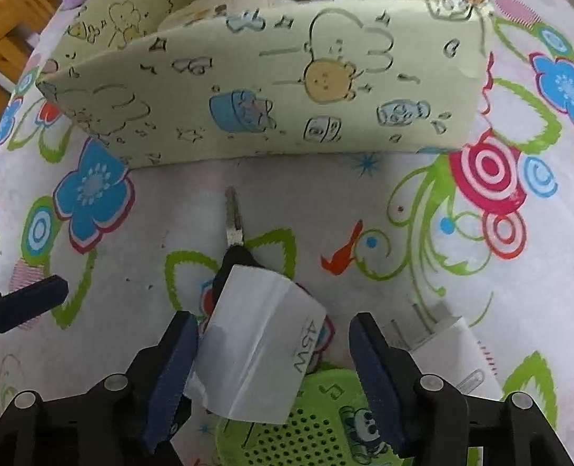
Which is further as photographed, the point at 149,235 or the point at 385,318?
the point at 149,235

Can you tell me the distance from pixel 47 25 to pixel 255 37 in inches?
20.65

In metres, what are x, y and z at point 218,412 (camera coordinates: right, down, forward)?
(-0.024, 0.064, 0.101)

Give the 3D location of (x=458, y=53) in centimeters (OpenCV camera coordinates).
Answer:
(6.2, -6.4, 9.1)

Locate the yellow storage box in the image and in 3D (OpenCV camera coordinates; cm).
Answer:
[276,88], at (-0.4, -5.7, 11.9)

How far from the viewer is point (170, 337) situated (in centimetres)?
9.5

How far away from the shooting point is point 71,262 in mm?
192

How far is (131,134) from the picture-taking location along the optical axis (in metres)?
0.154

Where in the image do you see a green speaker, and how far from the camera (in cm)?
[307,451], 13.0 cm

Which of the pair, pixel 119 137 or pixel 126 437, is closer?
pixel 126 437

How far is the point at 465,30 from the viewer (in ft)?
0.267

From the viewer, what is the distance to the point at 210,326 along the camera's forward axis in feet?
0.388

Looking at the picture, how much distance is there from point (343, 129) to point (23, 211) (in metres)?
0.271

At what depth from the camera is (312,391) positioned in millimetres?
139

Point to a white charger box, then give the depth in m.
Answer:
(260, 351), 0.110 m

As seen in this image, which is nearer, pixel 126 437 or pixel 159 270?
pixel 126 437

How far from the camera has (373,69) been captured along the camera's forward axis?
105mm

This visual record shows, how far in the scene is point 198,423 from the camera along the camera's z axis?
0.150 m

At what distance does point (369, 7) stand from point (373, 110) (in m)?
0.052

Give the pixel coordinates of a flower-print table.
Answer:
[539, 256]

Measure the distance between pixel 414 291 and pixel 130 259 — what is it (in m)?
0.164
